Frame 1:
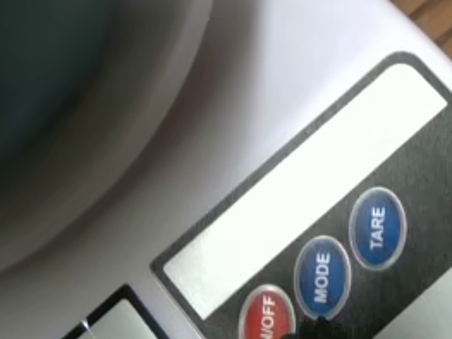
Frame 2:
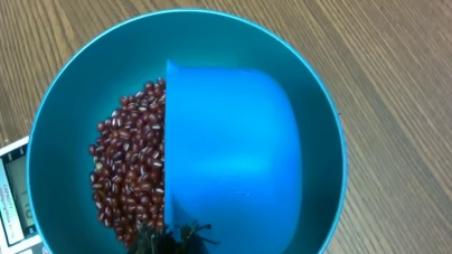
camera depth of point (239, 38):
0.22 metres
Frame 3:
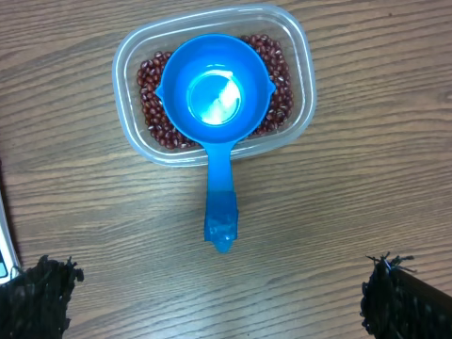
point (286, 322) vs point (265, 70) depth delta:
0.10 metres
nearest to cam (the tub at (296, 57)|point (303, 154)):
the tub at (296, 57)
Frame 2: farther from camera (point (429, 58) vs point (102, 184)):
point (429, 58)
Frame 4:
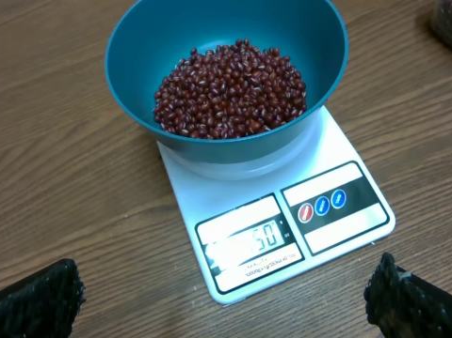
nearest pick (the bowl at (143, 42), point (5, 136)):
the bowl at (143, 42)
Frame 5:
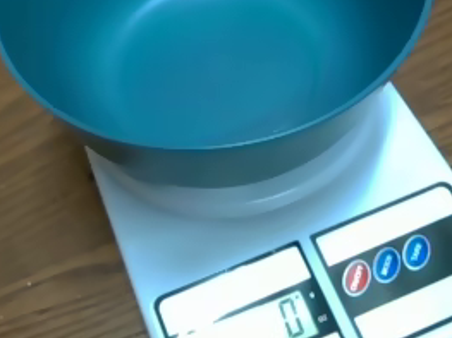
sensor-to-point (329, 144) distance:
0.21 metres
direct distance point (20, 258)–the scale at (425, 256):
0.19 metres
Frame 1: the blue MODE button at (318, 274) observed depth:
0.11 metres
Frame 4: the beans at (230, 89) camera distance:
0.25 metres
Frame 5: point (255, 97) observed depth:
0.27 metres
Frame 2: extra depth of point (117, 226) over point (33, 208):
0.04 metres
